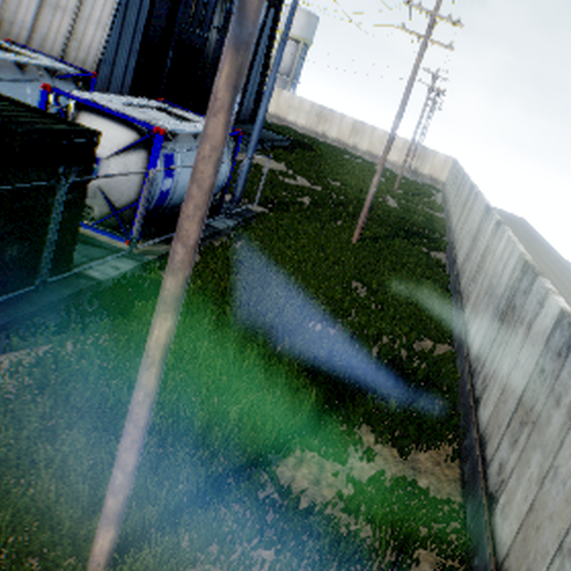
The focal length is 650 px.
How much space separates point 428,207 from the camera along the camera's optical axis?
5058 centimetres

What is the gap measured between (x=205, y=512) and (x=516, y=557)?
3.76 meters

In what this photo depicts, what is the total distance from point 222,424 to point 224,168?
13.8 meters

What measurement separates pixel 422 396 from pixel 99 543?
8596 mm

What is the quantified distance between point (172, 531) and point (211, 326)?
252 inches

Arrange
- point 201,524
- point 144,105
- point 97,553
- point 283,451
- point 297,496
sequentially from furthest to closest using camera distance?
point 144,105
point 283,451
point 297,496
point 201,524
point 97,553

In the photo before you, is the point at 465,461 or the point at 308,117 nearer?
the point at 465,461

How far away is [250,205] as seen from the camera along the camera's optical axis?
26797 mm

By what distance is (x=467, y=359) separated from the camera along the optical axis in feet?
50.2

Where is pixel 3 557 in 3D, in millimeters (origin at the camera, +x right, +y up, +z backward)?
(-2802, -2832, -7201)

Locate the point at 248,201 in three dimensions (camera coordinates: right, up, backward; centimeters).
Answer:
(-127, 341, -2896)

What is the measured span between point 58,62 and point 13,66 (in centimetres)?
299

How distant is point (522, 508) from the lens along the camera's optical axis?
7.46 meters

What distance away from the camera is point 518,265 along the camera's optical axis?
13403mm

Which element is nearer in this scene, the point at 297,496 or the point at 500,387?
the point at 297,496

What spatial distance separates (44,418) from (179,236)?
4.65 m

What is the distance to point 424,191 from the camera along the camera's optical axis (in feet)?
200

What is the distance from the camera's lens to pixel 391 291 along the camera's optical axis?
2126cm

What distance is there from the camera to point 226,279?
16847 millimetres

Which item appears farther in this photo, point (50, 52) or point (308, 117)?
point (308, 117)

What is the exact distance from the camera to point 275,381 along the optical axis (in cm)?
1197

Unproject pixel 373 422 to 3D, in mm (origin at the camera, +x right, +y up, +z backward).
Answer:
(1710, -2623, -12103)

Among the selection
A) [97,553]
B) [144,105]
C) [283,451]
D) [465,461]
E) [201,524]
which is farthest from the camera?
[144,105]
